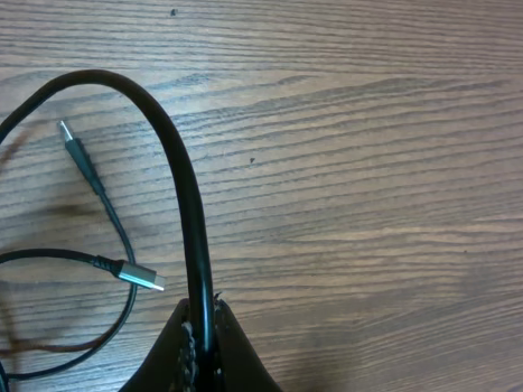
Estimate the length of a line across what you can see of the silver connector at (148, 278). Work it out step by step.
Actual span: about 3.2 cm
Endpoints: (121, 269), (165, 284)
Span in the image = sqrt((165 - 121)^2 + (284 - 269)^2) = 46 px
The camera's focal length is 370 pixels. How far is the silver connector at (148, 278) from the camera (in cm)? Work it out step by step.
Distance = focal length * actual span / span in the image = 370 * 3.2 / 46 = 25.7 cm
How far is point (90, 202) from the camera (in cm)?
23.5
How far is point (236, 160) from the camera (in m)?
0.26
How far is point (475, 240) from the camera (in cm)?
32.0
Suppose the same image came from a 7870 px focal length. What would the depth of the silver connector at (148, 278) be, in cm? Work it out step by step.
Distance = focal length * actual span / span in the image = 7870 * 3.2 / 46 = 547.5 cm
